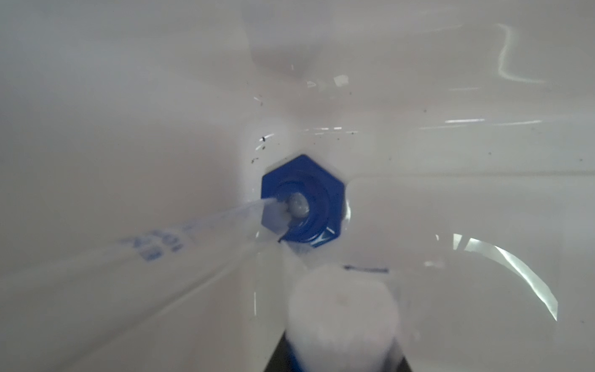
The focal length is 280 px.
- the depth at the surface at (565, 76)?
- 92 mm
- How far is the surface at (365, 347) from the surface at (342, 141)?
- 76 mm
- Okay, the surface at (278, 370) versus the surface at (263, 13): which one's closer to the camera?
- The surface at (278, 370)
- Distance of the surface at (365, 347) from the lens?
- 75 mm
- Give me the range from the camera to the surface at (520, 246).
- 106 mm
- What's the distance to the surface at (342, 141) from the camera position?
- 123 mm
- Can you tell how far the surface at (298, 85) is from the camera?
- 129 mm
